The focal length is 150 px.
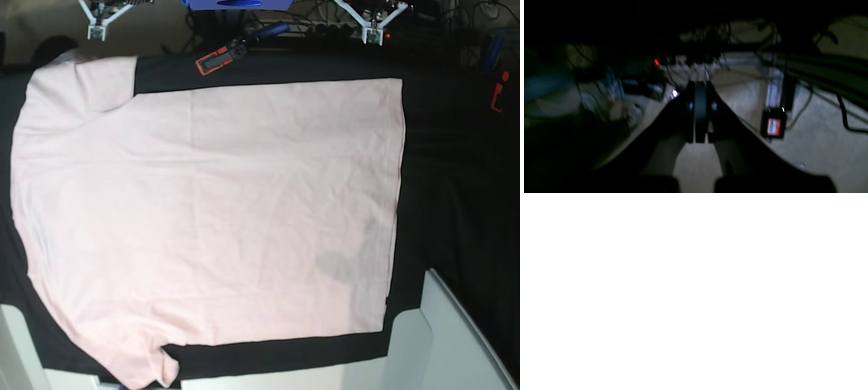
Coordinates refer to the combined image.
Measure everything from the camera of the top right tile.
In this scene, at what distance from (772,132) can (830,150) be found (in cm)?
27.5

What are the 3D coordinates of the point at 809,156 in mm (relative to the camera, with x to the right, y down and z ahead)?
(475, 252, 620)

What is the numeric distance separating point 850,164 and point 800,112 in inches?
13.14

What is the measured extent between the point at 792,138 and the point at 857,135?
24.0 centimetres

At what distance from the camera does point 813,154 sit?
2.013ft

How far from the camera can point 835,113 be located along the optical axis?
54.5cm

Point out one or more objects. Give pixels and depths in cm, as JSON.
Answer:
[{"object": "red-labelled black box", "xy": [773, 127], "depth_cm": 55.7}]

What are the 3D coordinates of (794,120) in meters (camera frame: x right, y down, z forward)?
(0.374, 0.087, 0.572)

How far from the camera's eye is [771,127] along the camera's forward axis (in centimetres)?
55.8

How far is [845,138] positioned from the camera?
0.57m

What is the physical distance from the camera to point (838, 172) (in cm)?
61.9

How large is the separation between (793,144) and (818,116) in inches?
5.98

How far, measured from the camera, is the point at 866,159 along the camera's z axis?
0.58 m

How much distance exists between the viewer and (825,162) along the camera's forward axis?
2.019ft

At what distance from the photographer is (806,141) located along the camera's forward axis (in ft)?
1.97
